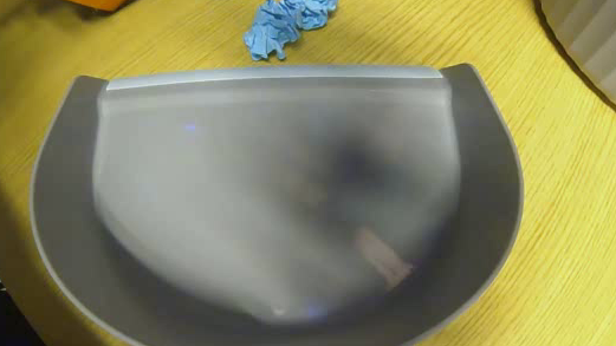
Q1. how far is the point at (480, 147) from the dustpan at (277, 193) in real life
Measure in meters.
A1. Roughly 0.097 m in a straight line.

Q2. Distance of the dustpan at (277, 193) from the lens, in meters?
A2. Maybe 0.169 m.

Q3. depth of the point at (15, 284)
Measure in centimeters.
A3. I'd say 17.2 cm.

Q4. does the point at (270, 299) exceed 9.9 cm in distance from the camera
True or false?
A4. True

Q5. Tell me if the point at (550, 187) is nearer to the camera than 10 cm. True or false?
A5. False

